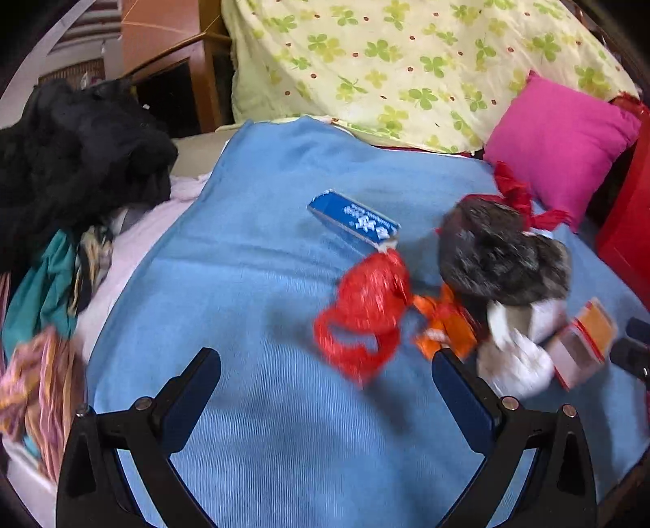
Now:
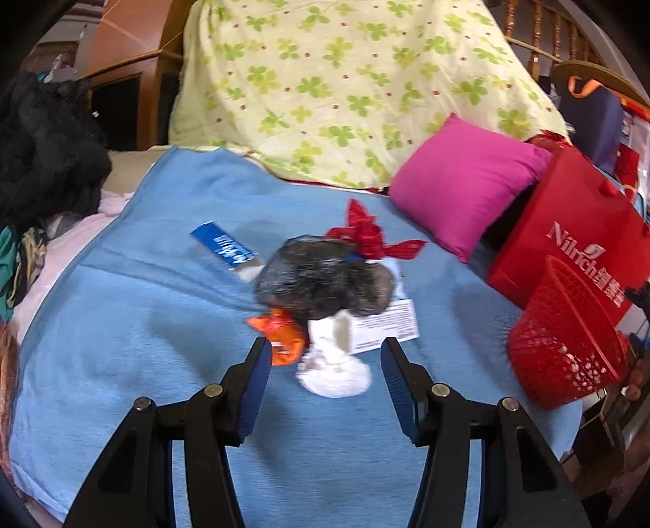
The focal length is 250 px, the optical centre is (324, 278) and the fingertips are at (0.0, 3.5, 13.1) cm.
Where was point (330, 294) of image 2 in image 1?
[518, 276]
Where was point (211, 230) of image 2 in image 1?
[335, 200]
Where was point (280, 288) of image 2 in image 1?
[459, 269]
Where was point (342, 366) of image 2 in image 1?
[535, 360]
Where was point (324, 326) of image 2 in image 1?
[507, 313]
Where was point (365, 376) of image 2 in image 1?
[549, 371]
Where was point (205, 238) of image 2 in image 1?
[330, 209]
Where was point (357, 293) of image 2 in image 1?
[548, 273]
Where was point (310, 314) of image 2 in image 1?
[492, 298]
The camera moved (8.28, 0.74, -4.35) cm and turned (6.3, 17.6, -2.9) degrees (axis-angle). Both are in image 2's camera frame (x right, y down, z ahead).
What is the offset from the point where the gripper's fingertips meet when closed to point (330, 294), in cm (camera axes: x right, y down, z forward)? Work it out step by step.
Same point in image 1: (518, 276)
Lens distortion: too large to triangulate
Estimated depth ≈ 21.3 cm
Right of the camera = (x - centre x) * depth / focal length = (330 - 324) * 21.3 / 250 = 0.5 cm
Down from the camera = (y - centre y) * depth / focal length = (294 - 278) * 21.3 / 250 = 1.4 cm
From the fingertips = (right, down, depth) - fingertips = (0.5, 1.4, 21.3) - (0.0, 3.5, 13.1) = (0.5, -2.1, 8.2) cm
Between the fingers? no
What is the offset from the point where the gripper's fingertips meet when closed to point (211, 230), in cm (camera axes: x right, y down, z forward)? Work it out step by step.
Same point in image 1: (335, 200)
Lens distortion: too large to triangulate
Estimated depth ≈ 29.7 cm
Right of the camera ≈ -14.6 cm
Down from the camera ≈ -6.2 cm
From the fingertips = (right, down, depth) - fingertips = (-14.6, -6.2, 29.7) - (0.0, 3.5, 13.1) = (-14.6, -9.7, 16.6) cm
Between the fingers? no
